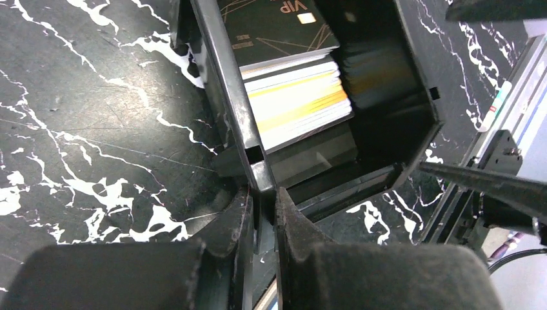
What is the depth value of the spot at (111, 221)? 17.6 cm.
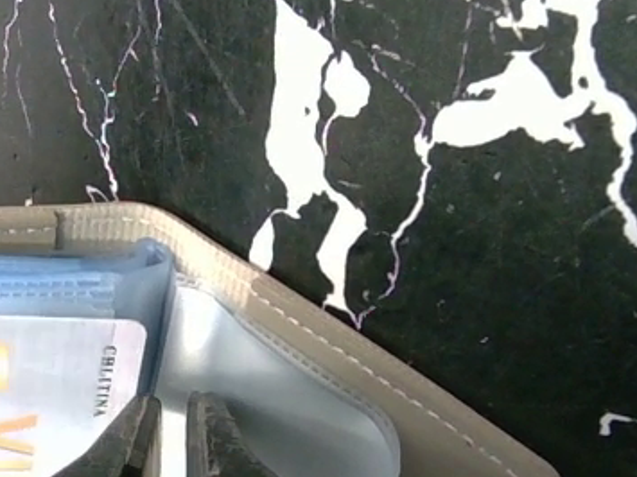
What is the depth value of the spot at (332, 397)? 12.7 cm.
